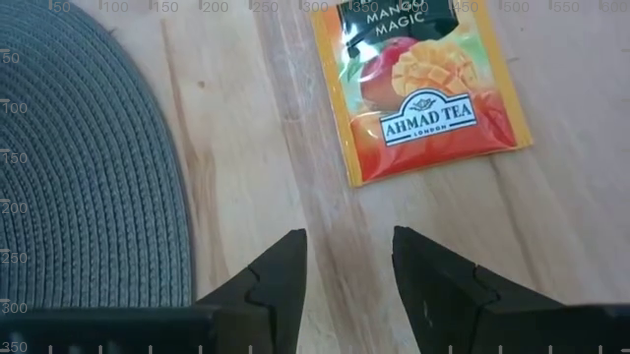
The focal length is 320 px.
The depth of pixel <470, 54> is twelve centimetres.
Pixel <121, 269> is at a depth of fourteen centimetres.
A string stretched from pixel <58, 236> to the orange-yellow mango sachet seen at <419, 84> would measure eighteen centimetres.
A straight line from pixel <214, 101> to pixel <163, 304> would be nine centimetres long.
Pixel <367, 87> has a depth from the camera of twelve centimetres.
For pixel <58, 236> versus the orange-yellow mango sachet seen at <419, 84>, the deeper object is pixel <58, 236>.
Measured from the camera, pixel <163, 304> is thirteen centimetres away.
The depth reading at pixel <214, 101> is fourteen centimetres.
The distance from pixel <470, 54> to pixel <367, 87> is four centimetres.
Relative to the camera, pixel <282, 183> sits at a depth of thirteen centimetres.
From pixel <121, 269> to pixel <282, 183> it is eight centimetres.
